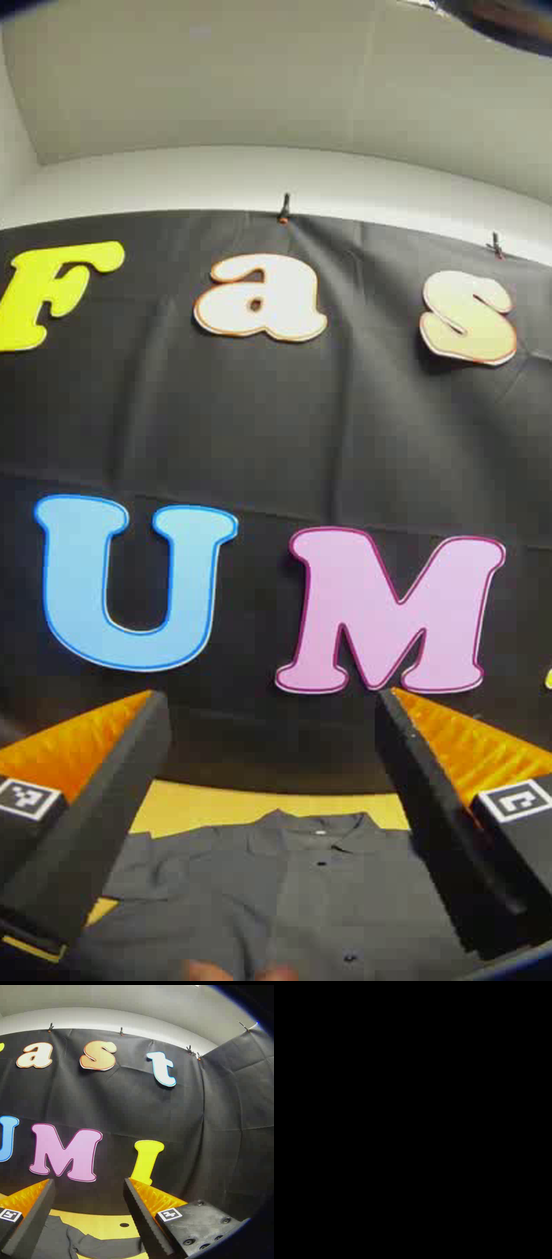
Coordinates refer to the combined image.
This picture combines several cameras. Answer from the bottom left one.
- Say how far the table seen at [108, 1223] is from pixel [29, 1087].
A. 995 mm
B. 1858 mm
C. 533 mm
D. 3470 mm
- A. 995 mm
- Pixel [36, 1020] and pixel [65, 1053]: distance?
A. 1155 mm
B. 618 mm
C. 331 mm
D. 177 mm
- B. 618 mm
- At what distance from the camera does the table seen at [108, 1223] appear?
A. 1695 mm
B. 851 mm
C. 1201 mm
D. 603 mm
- D. 603 mm
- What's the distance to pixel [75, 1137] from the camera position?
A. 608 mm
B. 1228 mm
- A. 608 mm
